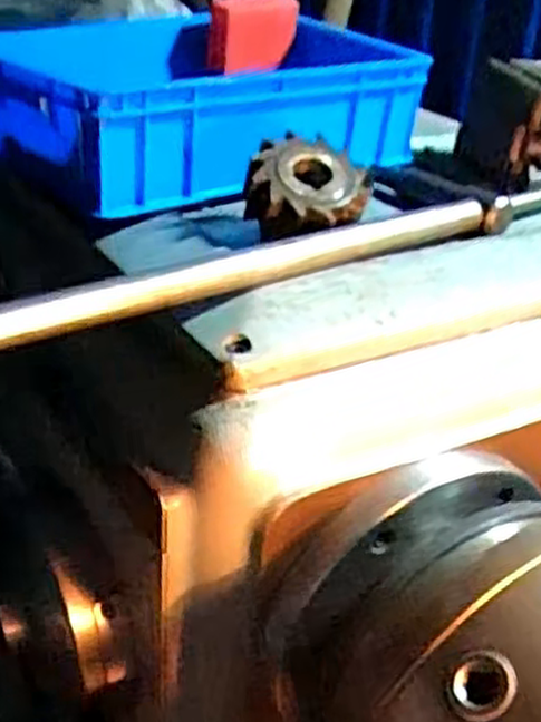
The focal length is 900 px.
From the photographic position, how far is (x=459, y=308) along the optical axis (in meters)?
0.54

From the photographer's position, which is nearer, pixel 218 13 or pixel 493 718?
pixel 493 718

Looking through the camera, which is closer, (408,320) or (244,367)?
(244,367)

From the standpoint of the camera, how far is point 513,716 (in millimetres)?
362

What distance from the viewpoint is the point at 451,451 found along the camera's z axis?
50.0cm

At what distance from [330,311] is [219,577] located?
0.16 meters

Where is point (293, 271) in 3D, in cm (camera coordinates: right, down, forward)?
(1.3, -5.0, 50.5)

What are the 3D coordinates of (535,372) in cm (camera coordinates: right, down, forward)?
(15.9, 0.7, 54.4)

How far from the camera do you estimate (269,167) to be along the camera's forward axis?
0.54 meters

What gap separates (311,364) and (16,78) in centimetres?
27.2

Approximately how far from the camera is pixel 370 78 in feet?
2.06

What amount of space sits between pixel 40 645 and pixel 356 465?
0.28 metres

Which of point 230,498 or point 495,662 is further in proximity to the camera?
point 230,498

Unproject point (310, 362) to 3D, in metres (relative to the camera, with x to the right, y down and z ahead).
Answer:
(0.021, 0.001, 0.480)

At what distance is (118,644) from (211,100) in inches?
13.53

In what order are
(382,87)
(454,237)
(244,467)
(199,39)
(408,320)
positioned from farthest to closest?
(199,39)
(382,87)
(454,237)
(408,320)
(244,467)

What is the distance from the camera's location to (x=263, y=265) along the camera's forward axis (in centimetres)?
49.2

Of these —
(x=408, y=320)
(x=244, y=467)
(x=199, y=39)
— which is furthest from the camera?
(x=199, y=39)

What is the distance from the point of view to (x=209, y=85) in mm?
547

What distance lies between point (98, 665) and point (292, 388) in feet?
0.79

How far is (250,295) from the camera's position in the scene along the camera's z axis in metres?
0.49

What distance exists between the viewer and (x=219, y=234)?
57.6cm

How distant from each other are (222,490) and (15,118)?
30.8 cm
